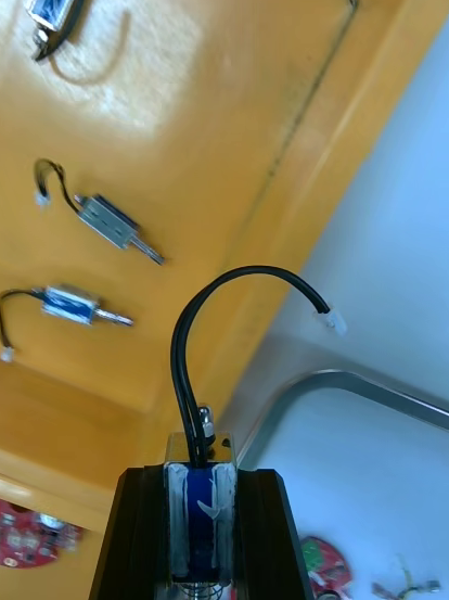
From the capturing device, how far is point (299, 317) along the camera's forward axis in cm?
26.0

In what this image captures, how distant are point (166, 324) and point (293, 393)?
0.085 m

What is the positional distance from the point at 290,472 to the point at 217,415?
0.398 ft

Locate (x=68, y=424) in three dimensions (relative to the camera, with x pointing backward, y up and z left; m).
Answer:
(-0.247, -0.073, 0.091)

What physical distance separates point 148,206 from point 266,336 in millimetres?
105

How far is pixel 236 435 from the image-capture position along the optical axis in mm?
289

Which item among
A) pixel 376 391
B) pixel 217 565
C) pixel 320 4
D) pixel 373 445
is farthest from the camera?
pixel 373 445

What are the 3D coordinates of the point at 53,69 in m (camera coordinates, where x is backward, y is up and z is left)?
(-0.209, 0.118, 0.088)

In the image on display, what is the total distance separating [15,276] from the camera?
247 millimetres

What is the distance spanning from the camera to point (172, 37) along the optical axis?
0.205m

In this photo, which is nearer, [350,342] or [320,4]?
[320,4]

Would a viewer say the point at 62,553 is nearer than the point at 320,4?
No

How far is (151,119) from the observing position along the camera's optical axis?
21.9cm

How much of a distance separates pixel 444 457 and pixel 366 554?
0.319ft

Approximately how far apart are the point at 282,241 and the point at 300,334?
0.334 ft

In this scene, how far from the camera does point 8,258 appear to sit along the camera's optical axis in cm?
24.3

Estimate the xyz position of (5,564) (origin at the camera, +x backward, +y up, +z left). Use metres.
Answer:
(-0.304, -0.190, 0.157)

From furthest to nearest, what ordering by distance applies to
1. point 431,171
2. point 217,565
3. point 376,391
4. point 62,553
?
1. point 62,553
2. point 376,391
3. point 431,171
4. point 217,565

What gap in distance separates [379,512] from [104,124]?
12.27 inches

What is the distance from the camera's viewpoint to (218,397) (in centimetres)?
20.2

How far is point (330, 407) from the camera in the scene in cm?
28.0

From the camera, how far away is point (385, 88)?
0.157 m

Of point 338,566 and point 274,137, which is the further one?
point 338,566
